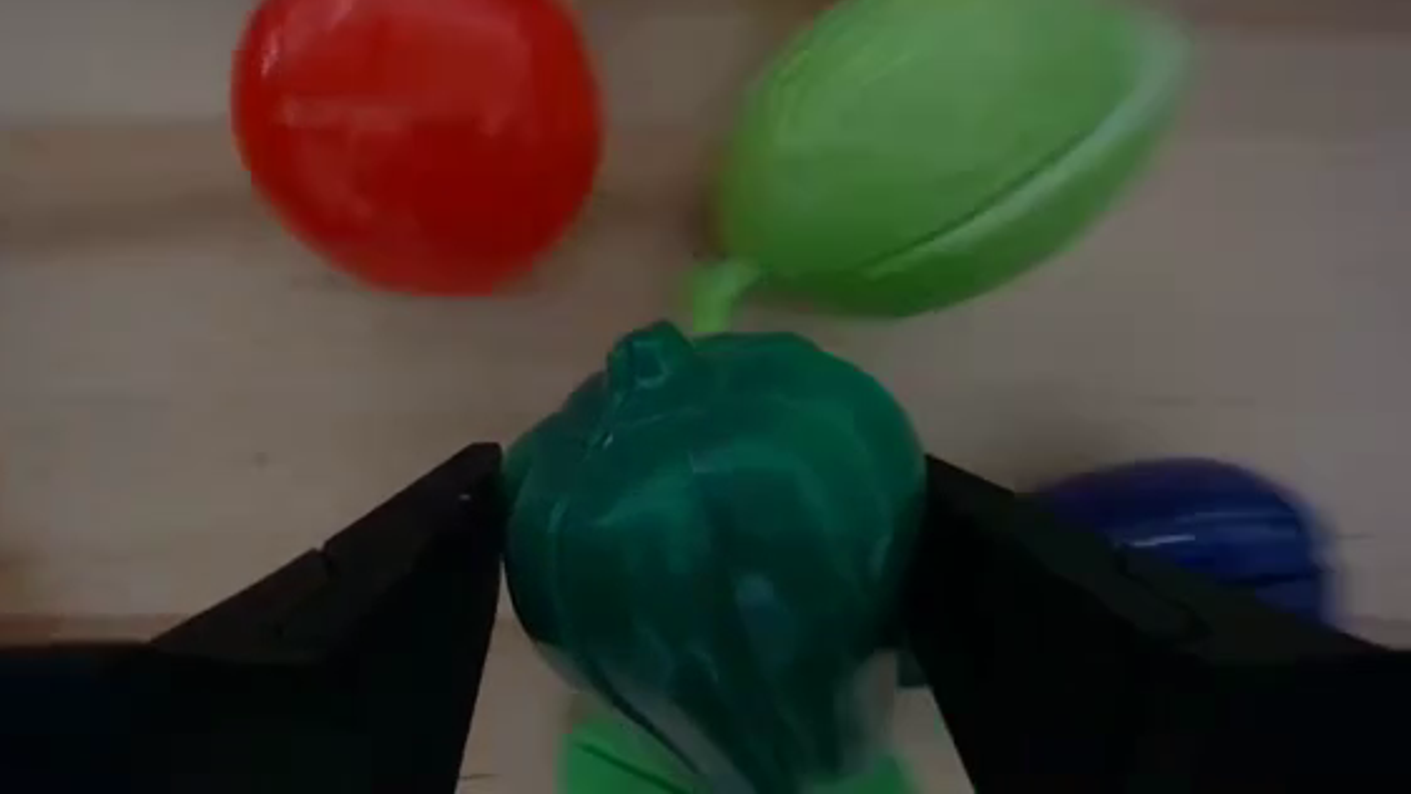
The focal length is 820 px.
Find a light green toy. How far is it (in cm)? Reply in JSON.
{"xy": [955, 116], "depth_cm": 10.5}
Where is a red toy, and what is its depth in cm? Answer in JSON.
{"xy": [415, 86], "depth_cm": 10.5}
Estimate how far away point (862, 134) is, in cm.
10.7
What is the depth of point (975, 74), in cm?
10.5
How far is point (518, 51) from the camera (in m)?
0.109
